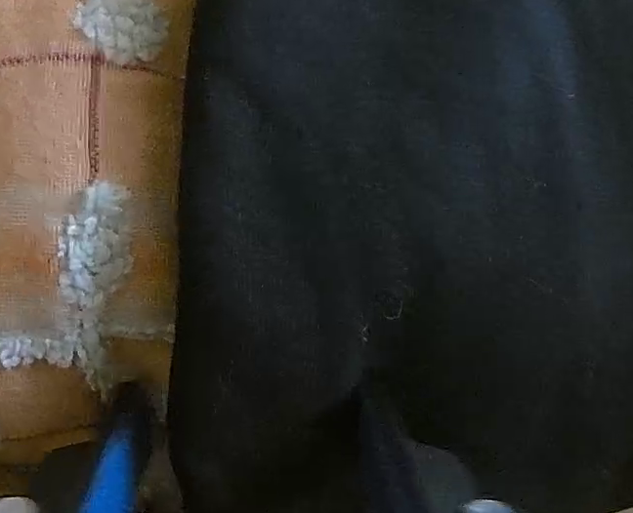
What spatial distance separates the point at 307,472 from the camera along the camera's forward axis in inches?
4.02

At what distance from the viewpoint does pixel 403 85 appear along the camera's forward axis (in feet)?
0.383

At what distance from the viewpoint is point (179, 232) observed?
0.098 meters

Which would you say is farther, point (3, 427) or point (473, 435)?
point (473, 435)

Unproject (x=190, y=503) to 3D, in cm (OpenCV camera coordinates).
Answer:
(-2.1, 4.3, 9.7)

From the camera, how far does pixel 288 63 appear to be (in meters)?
0.104

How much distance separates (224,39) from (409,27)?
0.142ft

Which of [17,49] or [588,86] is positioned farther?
[588,86]

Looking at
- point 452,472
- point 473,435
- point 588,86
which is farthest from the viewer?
point 588,86

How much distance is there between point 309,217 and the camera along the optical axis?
103 mm

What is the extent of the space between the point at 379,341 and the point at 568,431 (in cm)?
5.1

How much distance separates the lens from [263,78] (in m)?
0.101

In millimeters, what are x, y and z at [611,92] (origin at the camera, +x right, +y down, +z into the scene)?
(82, -44, 147)

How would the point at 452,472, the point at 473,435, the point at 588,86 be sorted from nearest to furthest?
1. the point at 452,472
2. the point at 473,435
3. the point at 588,86

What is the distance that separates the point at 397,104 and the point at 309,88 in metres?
0.020

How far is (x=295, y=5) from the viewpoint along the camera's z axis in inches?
4.22

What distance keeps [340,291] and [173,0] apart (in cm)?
6.4

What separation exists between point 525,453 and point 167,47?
108 mm

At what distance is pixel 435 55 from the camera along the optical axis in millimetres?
122

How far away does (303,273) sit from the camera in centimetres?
10.1

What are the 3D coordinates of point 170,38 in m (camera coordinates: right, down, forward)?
(-0.026, -0.041, 0.104)

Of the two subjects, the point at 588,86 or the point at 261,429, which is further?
the point at 588,86

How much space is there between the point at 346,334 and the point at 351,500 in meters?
0.033
